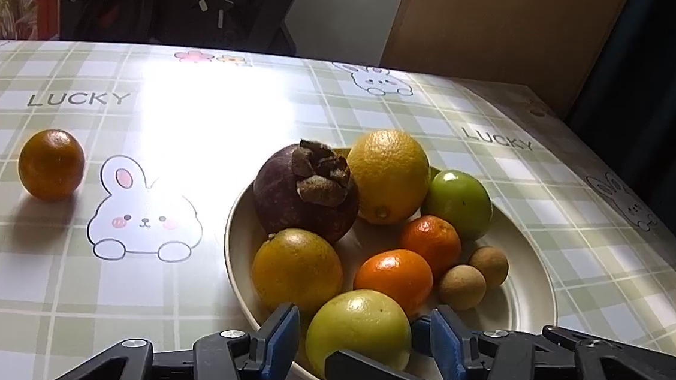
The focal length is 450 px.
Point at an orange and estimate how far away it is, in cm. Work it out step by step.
Location: (400, 275)
Edge pixels: (366, 261), (429, 293)
Apparent size = √((429 - 366)² + (293 - 261)²) = 71 px
Physical size ≈ 3.6 cm
Depth = focal length × physical size / apparent size = 450 × 3.6 / 71 = 22.8 cm
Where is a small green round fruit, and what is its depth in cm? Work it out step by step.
Location: (456, 196)
Edge pixels: (430, 184), (490, 223)
Apparent size = √((490 - 430)² + (223 - 184)²) = 72 px
Physical size ≈ 4.6 cm
Depth = focal length × physical size / apparent size = 450 × 4.6 / 72 = 28.8 cm
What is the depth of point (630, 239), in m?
0.390
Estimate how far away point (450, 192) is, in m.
0.277
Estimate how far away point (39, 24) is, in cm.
83.1
